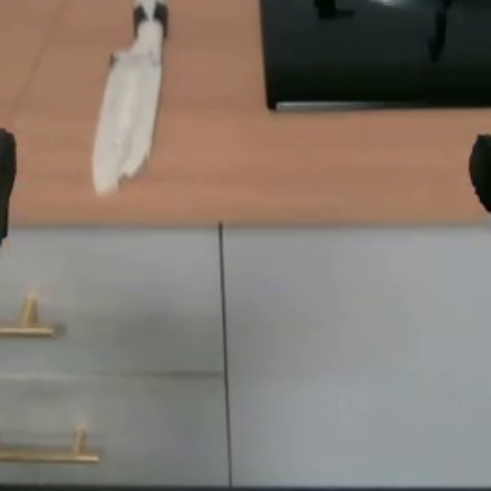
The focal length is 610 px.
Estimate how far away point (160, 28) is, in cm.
48.7
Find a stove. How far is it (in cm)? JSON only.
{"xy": [475, 0], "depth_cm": 50.7}
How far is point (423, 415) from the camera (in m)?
0.52
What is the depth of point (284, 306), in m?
0.40
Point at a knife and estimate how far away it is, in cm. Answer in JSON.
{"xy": [134, 71], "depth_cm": 43.6}
